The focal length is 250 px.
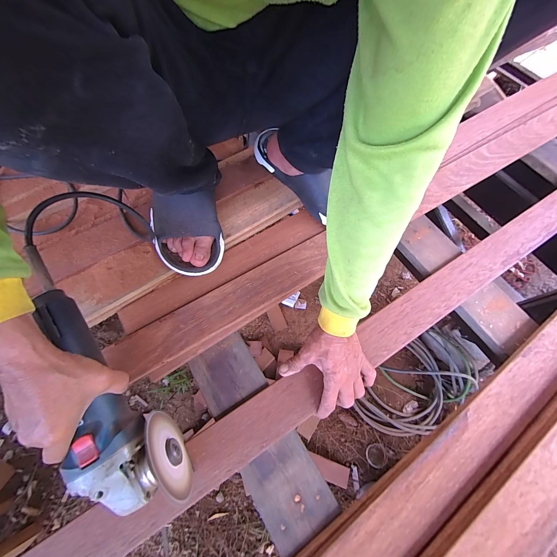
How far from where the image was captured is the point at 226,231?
17.69 inches

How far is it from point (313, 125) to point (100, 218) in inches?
15.56

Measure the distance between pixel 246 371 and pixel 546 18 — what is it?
460mm

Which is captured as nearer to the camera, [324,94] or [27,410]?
[27,410]

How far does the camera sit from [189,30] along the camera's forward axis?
0.676ft

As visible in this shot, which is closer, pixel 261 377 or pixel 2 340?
pixel 2 340

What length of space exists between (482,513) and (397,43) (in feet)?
1.55

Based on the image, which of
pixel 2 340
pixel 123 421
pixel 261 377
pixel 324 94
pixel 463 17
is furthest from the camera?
pixel 261 377

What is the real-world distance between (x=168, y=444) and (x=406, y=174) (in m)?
0.38

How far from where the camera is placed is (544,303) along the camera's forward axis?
73.0cm

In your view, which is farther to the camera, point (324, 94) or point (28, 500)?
point (28, 500)

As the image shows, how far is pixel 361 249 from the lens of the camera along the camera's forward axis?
0.883 ft

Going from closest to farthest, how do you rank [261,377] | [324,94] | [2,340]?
[2,340] < [324,94] < [261,377]

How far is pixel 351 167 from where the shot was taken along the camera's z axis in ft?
0.79

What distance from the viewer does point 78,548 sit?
29.5 cm

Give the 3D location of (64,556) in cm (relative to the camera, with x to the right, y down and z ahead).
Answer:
(-25.1, 32.6, 29.3)

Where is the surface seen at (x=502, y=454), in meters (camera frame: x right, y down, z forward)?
(0.296, 0.232, 0.330)

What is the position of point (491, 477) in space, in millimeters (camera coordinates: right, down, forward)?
(268, 251, 315)

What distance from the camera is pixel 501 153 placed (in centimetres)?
55.1

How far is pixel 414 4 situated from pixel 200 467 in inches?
19.06

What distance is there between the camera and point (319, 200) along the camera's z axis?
442mm

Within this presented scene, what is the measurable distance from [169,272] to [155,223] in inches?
3.23

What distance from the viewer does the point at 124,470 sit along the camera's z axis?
267mm
